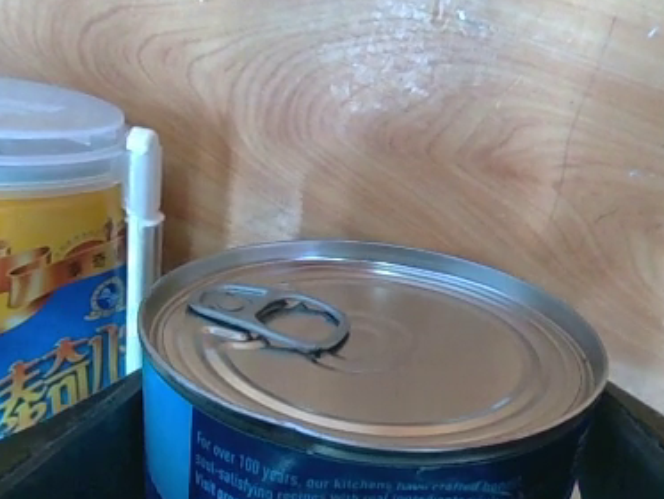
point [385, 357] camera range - 4.6 in.
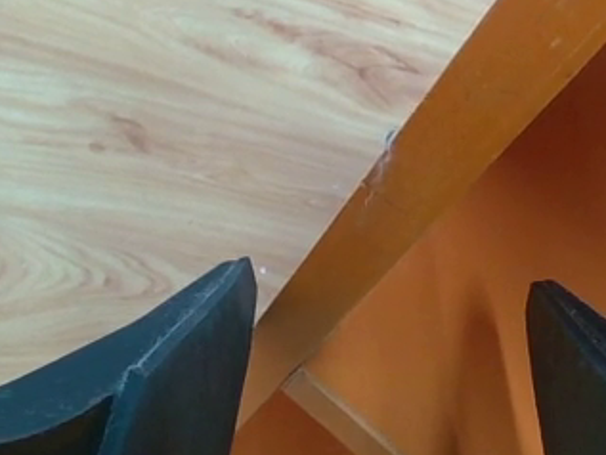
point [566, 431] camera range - 4.3 in.
